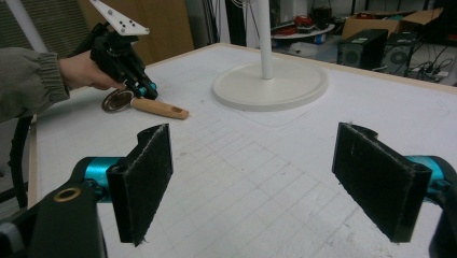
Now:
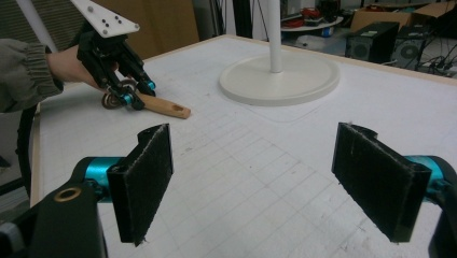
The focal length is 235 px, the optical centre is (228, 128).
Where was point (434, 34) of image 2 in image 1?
[422, 41]
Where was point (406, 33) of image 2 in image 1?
[395, 40]
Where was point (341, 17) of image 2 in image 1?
[332, 25]
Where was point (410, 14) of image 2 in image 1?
[398, 21]
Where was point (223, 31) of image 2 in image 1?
[217, 40]
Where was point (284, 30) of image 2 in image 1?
[277, 38]
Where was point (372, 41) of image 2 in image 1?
[362, 47]
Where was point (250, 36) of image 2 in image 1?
[244, 43]
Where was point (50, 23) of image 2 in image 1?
[45, 32]
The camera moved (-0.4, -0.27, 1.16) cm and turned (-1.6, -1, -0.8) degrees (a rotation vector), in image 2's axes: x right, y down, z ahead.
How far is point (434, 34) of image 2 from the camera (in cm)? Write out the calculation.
In image 1: (422, 41)
Lens distortion: small
Corrected for the turn = (422, 41) rotated by (1.6, 1, 0.8) degrees = (432, 35)
Parallax in x = 432 - 434 = -2 px, too small to triangulate
Depth by eye ~ 188.9 cm
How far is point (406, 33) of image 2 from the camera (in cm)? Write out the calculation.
In image 1: (395, 40)
Lens distortion: small
Corrected for the turn = (395, 40) rotated by (1.6, 1, 0.8) degrees = (404, 34)
Parallax in x = 404 - 406 = -2 px, too small to triangulate
Depth by eye ~ 137.7 cm
